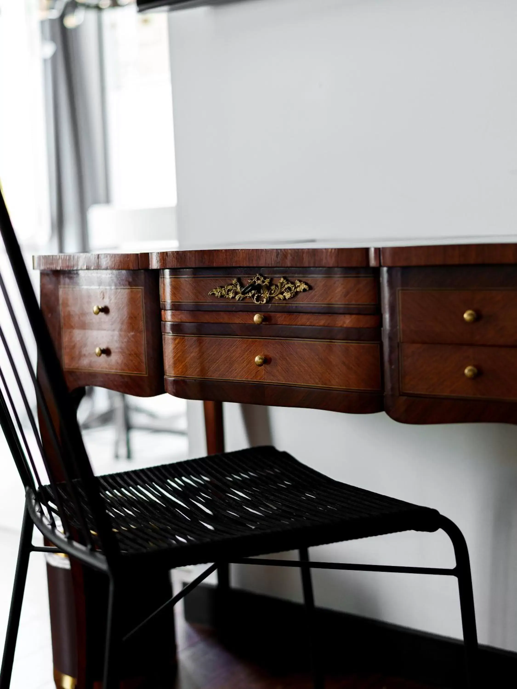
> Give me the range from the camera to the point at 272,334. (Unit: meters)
2.37 metres
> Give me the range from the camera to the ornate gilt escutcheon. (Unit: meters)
2.36 metres
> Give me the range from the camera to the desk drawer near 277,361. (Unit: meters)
2.37 metres
